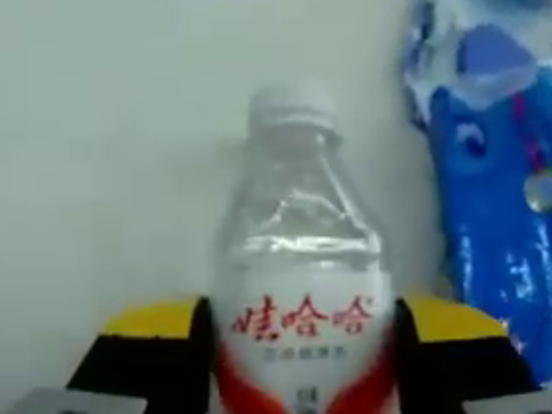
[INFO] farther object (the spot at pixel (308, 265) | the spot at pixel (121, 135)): The spot at pixel (121, 135)
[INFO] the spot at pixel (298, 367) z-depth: 9.2 centimetres
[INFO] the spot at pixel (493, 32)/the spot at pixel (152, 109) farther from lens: The spot at pixel (493, 32)
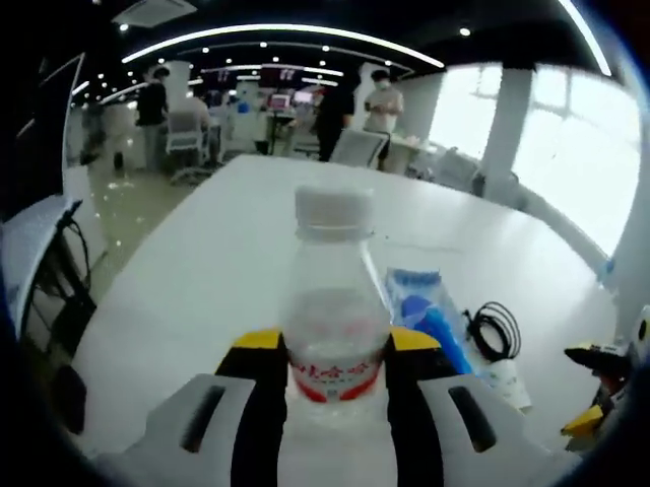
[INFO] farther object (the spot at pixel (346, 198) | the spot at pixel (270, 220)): The spot at pixel (270, 220)
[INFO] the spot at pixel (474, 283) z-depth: 37.2 centimetres
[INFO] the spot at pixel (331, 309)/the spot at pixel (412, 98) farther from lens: The spot at pixel (412, 98)
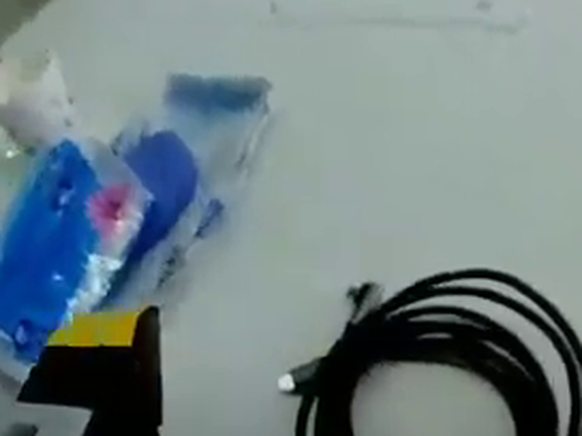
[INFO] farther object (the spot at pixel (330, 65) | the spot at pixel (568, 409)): The spot at pixel (330, 65)
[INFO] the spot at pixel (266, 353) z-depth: 20.3 centimetres
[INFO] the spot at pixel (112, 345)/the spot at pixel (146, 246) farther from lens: The spot at pixel (146, 246)
